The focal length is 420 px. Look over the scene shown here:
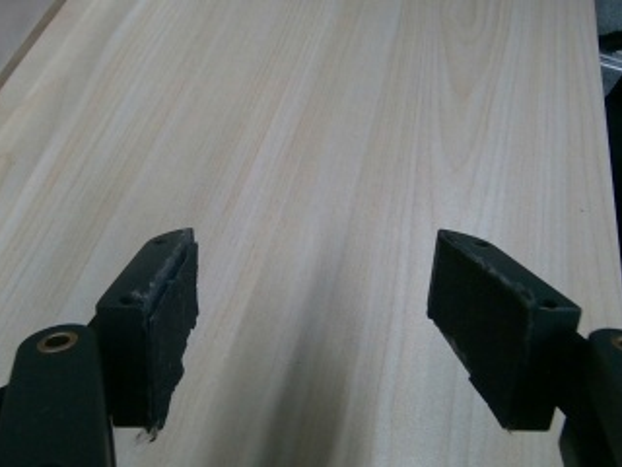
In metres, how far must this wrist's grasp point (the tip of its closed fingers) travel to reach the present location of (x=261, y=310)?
0.037

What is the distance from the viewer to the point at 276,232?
0.154 meters

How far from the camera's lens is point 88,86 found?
0.559ft

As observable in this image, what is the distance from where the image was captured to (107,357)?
6.5cm

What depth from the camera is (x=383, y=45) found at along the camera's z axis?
20.7cm

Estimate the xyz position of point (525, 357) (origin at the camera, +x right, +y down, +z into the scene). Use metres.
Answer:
(0.036, 0.021, 0.074)

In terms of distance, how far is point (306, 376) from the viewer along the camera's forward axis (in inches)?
5.27

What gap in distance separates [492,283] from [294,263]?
0.079 metres

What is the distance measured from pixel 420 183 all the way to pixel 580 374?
0.112m

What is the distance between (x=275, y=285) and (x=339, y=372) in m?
0.036

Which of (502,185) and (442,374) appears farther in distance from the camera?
(502,185)

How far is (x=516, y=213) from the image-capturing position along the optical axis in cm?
17.5

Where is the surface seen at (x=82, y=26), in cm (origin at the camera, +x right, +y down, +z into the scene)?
(-10.5, -9.5, 18.5)

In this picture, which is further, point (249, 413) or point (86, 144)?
point (86, 144)

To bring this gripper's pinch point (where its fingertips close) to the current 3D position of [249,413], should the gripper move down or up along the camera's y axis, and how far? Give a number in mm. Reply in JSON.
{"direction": "down", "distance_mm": 47}

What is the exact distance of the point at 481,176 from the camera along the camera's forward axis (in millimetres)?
181

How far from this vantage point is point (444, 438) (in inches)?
5.21

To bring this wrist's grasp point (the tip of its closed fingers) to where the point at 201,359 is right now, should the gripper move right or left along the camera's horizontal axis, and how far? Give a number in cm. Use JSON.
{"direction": "left", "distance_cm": 3.5}

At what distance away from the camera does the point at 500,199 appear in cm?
17.7

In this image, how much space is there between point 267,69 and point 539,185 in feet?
0.417

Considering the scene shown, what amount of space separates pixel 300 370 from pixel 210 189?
7.3 centimetres

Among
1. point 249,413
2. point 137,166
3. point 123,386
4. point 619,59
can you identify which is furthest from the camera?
point 619,59

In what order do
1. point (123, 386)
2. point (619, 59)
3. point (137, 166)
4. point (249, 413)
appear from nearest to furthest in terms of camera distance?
point (123, 386), point (249, 413), point (137, 166), point (619, 59)

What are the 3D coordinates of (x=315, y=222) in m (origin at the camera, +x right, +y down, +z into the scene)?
(0.001, -0.004, 0.159)

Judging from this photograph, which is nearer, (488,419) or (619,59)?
(488,419)

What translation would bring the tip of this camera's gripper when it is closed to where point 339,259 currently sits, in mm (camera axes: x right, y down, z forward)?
(9, 2, 40)

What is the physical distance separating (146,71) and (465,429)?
18.3 cm
